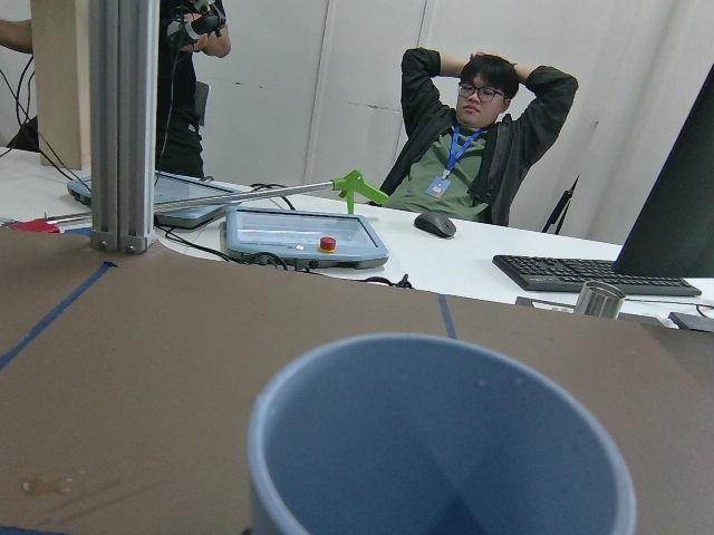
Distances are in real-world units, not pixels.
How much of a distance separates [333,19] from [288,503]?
7.986ft

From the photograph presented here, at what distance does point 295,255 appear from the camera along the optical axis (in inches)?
35.06

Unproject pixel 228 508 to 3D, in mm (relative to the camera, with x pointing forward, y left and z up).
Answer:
(326, 82, -154)

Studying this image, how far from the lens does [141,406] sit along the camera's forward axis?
396mm

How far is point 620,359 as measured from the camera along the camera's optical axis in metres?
0.60

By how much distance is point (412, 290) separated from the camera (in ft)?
2.21

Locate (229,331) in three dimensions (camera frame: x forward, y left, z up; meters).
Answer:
(0.511, 0.128, -0.065)

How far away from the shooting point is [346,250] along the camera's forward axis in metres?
0.96

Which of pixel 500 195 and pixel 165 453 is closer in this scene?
pixel 165 453

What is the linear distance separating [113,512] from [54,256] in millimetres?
377

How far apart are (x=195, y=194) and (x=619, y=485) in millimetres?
1037

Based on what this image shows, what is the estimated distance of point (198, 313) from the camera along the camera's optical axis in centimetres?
53.1

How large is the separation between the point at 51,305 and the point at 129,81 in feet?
0.80

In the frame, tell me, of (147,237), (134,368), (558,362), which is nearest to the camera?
(134,368)

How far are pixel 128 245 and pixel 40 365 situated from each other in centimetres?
22.0

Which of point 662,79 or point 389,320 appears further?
point 662,79

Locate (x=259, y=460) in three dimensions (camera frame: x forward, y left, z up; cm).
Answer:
(14.5, 2.8, -5.5)

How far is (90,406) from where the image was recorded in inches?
15.25

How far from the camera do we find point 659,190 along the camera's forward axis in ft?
2.27

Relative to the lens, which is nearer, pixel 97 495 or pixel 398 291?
pixel 97 495

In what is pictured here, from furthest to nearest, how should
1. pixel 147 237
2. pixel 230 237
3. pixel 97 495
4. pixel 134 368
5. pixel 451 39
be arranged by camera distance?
pixel 451 39, pixel 230 237, pixel 147 237, pixel 134 368, pixel 97 495

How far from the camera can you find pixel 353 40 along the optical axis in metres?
2.34

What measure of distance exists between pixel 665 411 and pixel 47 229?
0.84 metres
